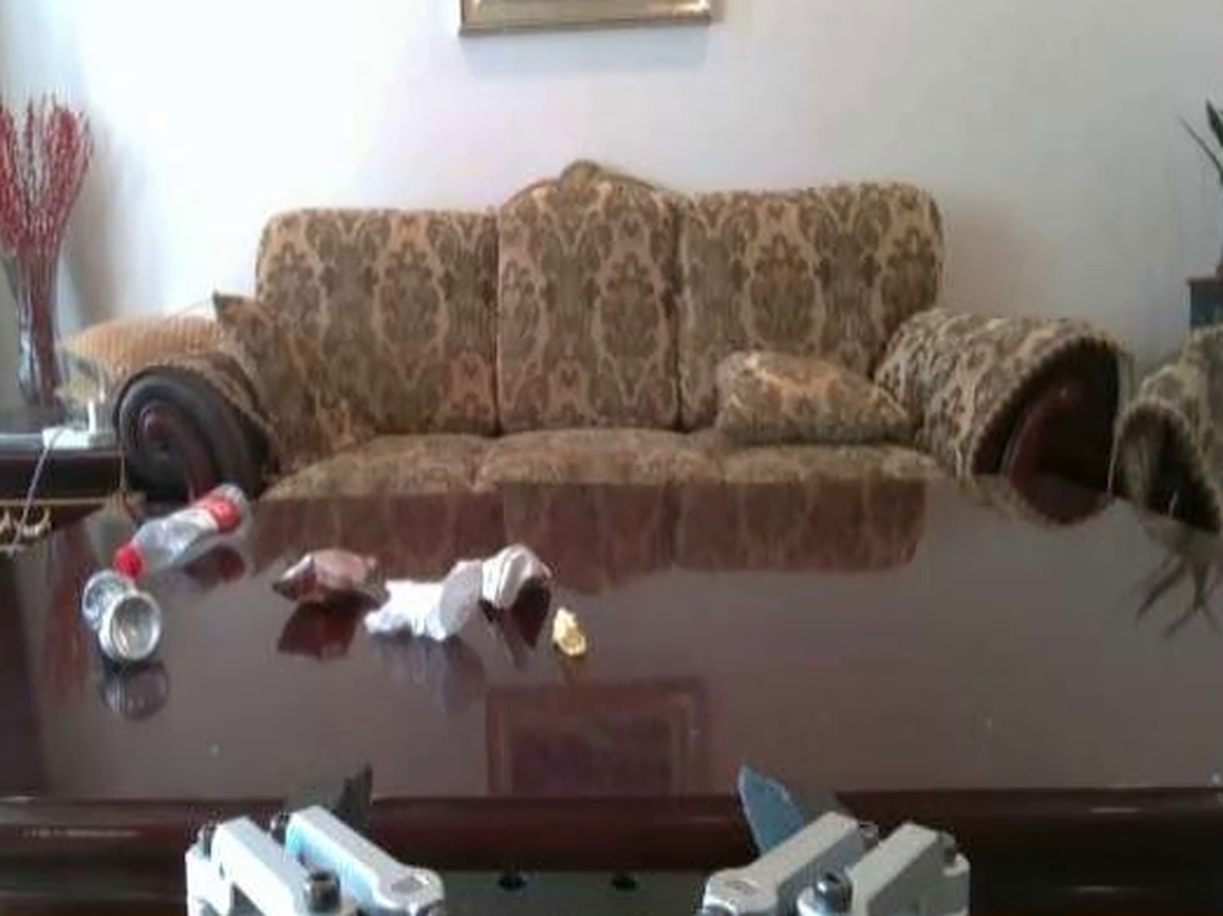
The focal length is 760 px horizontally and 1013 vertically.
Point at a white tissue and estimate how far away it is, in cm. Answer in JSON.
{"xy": [434, 612], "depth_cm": 77.5}
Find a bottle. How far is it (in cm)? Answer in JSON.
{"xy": [172, 537], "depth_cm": 100.0}
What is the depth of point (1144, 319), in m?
2.414
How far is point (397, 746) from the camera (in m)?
0.607
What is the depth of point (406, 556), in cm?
101.7
